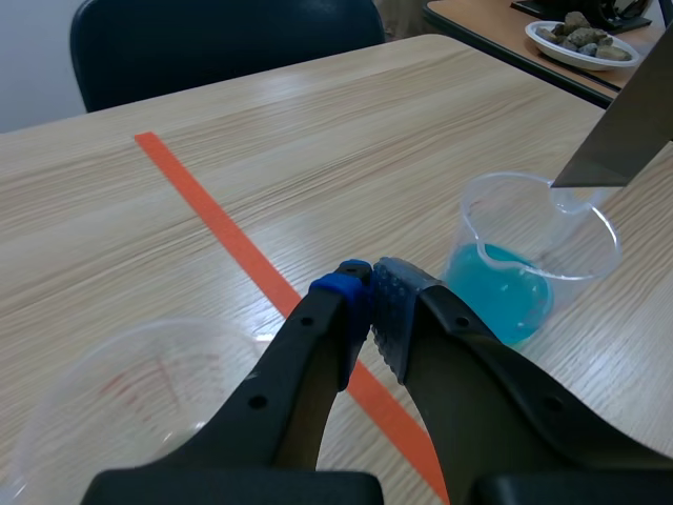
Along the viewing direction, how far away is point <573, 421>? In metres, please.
0.062 metres

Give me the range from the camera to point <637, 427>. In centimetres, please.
25.8 centimetres

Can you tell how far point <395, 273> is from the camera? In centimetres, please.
11.6 centimetres

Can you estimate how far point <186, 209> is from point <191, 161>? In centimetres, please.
7.0 centimetres

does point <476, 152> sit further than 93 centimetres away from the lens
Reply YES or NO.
NO

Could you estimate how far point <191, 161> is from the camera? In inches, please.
15.6 inches

